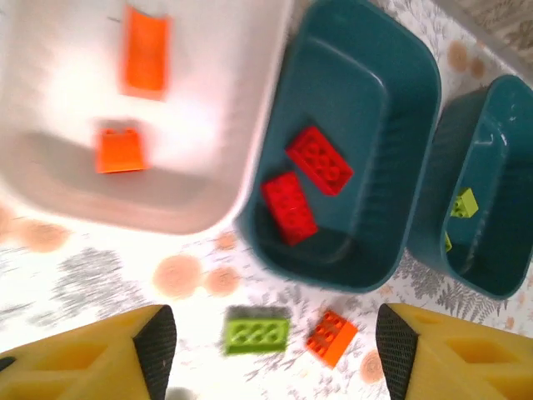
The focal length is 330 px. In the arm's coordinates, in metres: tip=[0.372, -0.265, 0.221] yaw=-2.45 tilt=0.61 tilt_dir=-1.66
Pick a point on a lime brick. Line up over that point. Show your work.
Lime brick: pixel (256, 332)
Where the gripper would land: (182, 247)
Gap right in the image ≈ 0.077 m
Gap up in the image ≈ -0.095 m
Image right, in the arm's axes = (cos(yaw), sin(yaw)) = (cos(-2.45), sin(-2.45)) = (-0.770, -0.638)
Image up, in the arm's axes = (-sin(yaw), cos(yaw)) = (0.638, -0.770)
Move = gap right × image right + gap up × image up = 0.077 × (-0.770, -0.638) + (-0.095) × (0.638, -0.770) = (-0.120, 0.024) m
New position = tip + move = (0.372, -0.265) + (-0.120, 0.024) = (0.252, -0.241) m
Distance to move = √((-0.120)² + 0.024²) = 0.122 m
Lined up before the move (within 0.02 m)? 0.122 ≥ 0.02, so no
